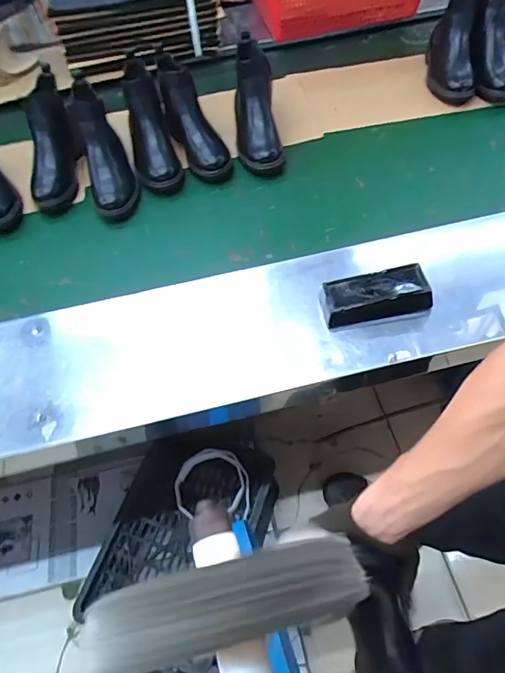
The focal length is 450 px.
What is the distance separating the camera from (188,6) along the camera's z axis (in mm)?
1013

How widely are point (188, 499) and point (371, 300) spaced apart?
0.702 meters

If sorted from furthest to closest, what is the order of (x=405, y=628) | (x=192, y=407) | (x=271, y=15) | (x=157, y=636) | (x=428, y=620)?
(x=428, y=620) → (x=271, y=15) → (x=192, y=407) → (x=405, y=628) → (x=157, y=636)

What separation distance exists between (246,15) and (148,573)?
4.595 ft

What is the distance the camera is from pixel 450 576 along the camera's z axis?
1161 mm

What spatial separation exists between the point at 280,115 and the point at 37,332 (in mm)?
691

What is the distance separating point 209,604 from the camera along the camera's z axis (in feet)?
1.079

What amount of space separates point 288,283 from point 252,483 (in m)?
0.535

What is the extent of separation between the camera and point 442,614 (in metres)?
1.159

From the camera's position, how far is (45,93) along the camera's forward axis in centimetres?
82.3

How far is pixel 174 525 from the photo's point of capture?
104.3 cm

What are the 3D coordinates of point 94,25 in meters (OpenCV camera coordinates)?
(-0.338, -0.666, 0.964)

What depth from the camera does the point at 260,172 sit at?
896 millimetres

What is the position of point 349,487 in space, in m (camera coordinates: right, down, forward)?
(0.261, 0.407, 1.215)

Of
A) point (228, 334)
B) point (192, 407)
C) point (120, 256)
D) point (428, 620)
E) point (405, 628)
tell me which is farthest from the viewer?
point (428, 620)

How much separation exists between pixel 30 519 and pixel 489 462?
1.244 m

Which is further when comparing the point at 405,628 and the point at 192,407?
the point at 192,407

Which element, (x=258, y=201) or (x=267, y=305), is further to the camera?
(x=258, y=201)

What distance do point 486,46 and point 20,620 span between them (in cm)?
168.0

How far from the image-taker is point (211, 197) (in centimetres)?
89.2

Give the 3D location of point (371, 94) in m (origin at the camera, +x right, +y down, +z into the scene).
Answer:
(0.292, -0.593, 1.103)

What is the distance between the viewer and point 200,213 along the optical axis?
87.1 cm
